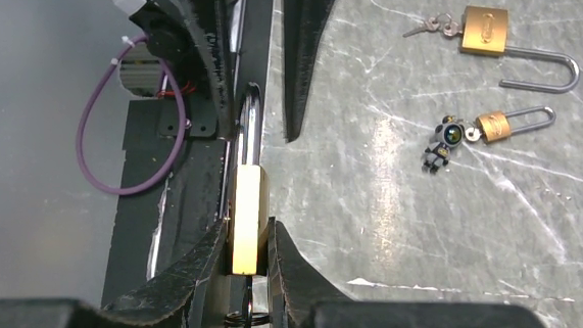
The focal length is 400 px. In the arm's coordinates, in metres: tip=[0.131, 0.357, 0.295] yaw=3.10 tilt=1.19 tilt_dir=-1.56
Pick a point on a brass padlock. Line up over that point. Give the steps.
Brass padlock: at (486, 24)
Spot straight below the gripper: (249, 230)
Offset right in the picture: about 0.225 m
Offset up in the picture: about 0.285 m
Picture right, in the arm's axes = (cos(yaw), sin(yaw)) = (cos(3.10), sin(3.10)) = (-0.999, 0.042)
Picture up, in the arm's axes = (-sin(yaw), cos(yaw)) = (-0.042, -0.999)
Move = offset right * picture right + offset up * picture up = 0.225 * (-0.999, 0.042) + 0.285 * (-0.042, -0.999) = (-0.237, -0.275) m
New position = tip + move = (0.131, 0.357) + (-0.237, -0.275) = (-0.106, 0.082) m
Distance to move = sqrt((-0.237)^2 + (-0.275)^2) = 0.363 m
Already lined up (within 0.02 m)? 0.363 >= 0.02, so no
